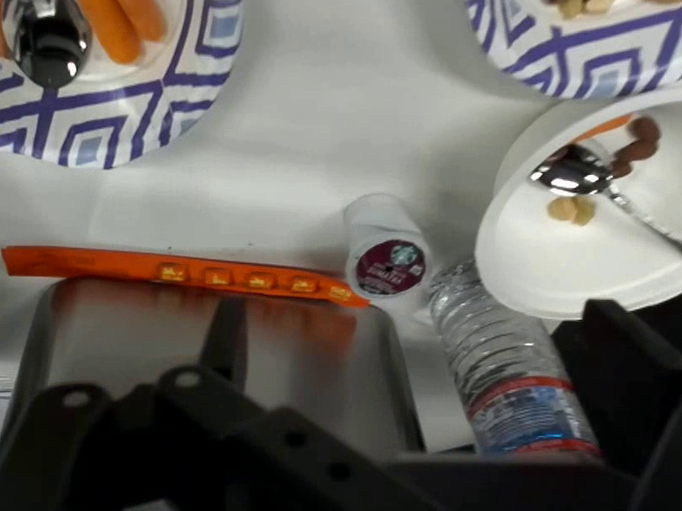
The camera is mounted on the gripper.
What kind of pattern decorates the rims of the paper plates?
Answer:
Blue and purple geometric diamonds
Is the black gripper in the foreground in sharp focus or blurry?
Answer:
Blurry
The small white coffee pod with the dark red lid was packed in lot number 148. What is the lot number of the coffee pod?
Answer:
148
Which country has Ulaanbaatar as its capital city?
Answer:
Ulaanbaatar is the capital of Mongolia.
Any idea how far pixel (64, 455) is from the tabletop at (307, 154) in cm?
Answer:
About 25.2cm apart.
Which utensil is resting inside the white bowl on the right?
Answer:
A metal spoon
